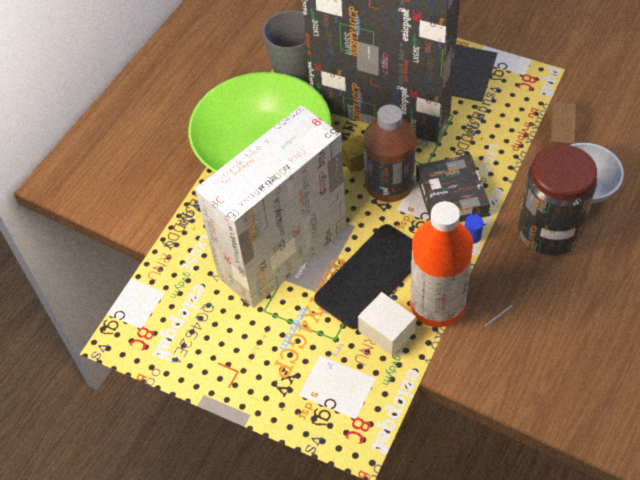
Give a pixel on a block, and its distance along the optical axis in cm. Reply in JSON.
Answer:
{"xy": [562, 124], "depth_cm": 132.7}

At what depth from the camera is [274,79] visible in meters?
1.37

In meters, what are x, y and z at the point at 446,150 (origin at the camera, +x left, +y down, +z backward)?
(-0.171, -0.121, -1.343)

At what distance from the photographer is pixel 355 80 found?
4.307 feet

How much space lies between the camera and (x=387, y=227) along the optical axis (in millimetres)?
1267

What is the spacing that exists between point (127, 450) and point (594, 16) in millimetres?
1098

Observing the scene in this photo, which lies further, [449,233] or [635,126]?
[635,126]

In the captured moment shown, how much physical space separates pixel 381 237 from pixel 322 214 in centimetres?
9.5

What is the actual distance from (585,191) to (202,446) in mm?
951

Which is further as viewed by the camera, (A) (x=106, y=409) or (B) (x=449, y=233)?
(A) (x=106, y=409)

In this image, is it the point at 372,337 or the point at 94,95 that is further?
the point at 94,95

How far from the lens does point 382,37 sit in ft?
4.03

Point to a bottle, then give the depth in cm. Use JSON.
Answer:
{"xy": [440, 267], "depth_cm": 108.2}

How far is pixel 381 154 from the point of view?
1221 millimetres

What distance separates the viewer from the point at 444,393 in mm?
1145

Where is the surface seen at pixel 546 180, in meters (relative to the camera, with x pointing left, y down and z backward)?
(-0.262, -0.069, -1.145)

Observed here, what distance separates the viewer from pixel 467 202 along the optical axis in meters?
1.26

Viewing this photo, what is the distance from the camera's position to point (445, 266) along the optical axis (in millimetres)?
1081

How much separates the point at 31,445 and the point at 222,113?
821 millimetres
